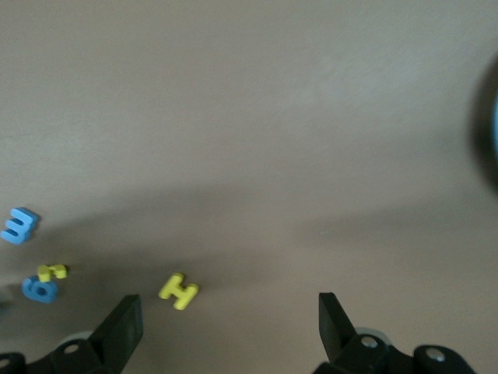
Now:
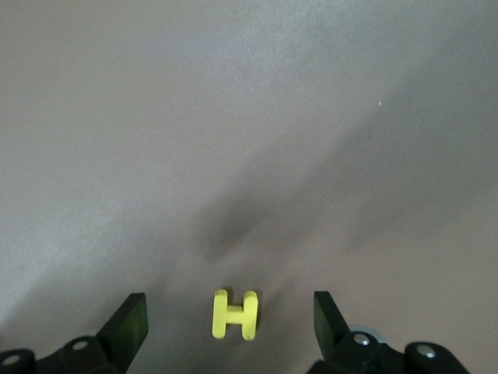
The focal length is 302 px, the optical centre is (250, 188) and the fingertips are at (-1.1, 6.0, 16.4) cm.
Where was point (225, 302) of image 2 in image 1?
[177, 281]
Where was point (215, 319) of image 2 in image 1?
[162, 289]
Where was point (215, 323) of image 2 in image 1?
[162, 290]
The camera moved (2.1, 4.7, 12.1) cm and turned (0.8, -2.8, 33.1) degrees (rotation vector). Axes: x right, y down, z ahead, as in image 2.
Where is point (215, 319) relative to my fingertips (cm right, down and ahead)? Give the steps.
Same point in image 1: (162, 289)
Lens distortion: small
Without the rotation = (162, 289) rotated by (-0.8, 2.8, -33.1) degrees = (247, 320)
Shift in x = 247 - 215 = 32 px
Pixels from centre = 247 - 250 = -3 px
Depth = (focal length * move right - pixels from centre * move ahead) / shift = (302 * 2.1 - (-3) * 12.1) / 32 = (634.2 - (-36.3)) / 32 = 670.5 / 32 = 21.0 cm
Right of the camera ≈ -2.5 cm
Down from the camera ≈ 9.2 cm
Offset = (right, down, depth) - fingertips = (-2.5, 9.2, 21.0) - (-1.1, 6.0, 16.4) = (-1.4, 3.2, 4.6) cm
Would closing now pinch that exact spot? no
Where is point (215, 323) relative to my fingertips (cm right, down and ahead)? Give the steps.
Same point in image 1: (162, 290)
Lens distortion: small
Without the rotation = (162, 290) rotated by (-0.8, 2.8, -33.1) degrees = (247, 321)
Shift in x = 247 - 215 = 32 px
Pixels from centre = 247 - 250 = -3 px
Depth = (focal length * move right - pixels from centre * move ahead) / shift = (302 * 2.1 - (-3) * 12.1) / 32 = (634.2 - (-36.3)) / 32 = 670.5 / 32 = 21.0 cm
Right of the camera = (x - centre x) * depth / focal length = (215 - 250) * 21.0 / 302 = -2.4 cm
Down from the camera = (y - centre y) * depth / focal length = (323 - 188) * 21.0 / 302 = 9.4 cm
Offset = (right, down, depth) - fingertips = (-2.4, 9.4, 21.0) - (-1.1, 6.0, 16.4) = (-1.3, 3.4, 4.6) cm
Would closing now pinch that exact spot? no
